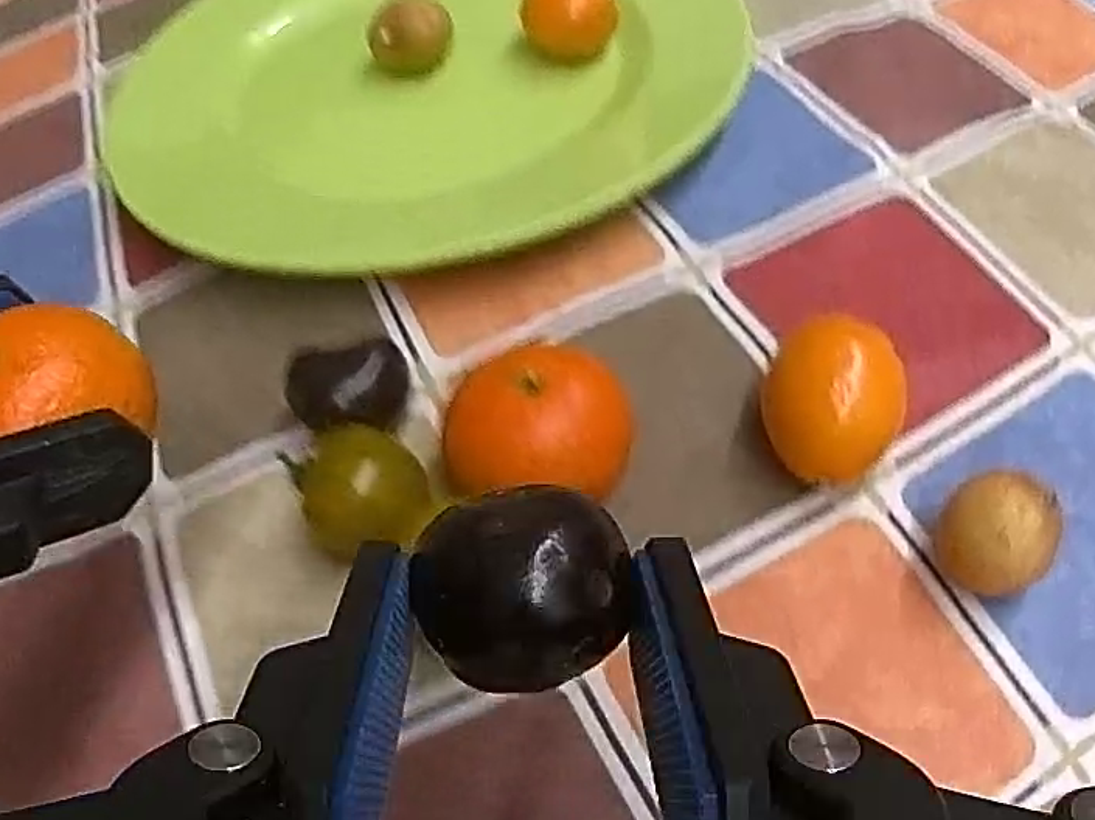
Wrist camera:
The oval orange fruit seen at (831, 401) won't move. To reach it, does the small tan fruit seen at (1001, 531) go up or down in the image?
1) down
2) up
Answer:
2
i need to know: does the green tomato-like fruit seen at (365, 482) go farther from the camera or closer to the camera when it's moved to the dark plum-like fruit seen at (525, 586)?
1) farther
2) closer
Answer:
2
Thinking about the small tan fruit seen at (1001, 531), would the dark plum-like fruit seen at (525, 586) need to go farther away from the camera or closer to the camera to end up in the same spot?
1) closer
2) farther
Answer:
2
To get the oval orange fruit seen at (831, 401) to the dark plum-like fruit seen at (525, 586), which way does it have to go in the frame: down or up?
1) up
2) down
Answer:
2
In the picture, is the dark plum-like fruit seen at (525, 586) further left or further right than the small tan fruit seen at (1001, 531)?
1) left
2) right
Answer:
1
width of the oval orange fruit seen at (831, 401) more than 0.07 m?
1) No
2) Yes
Answer:
1
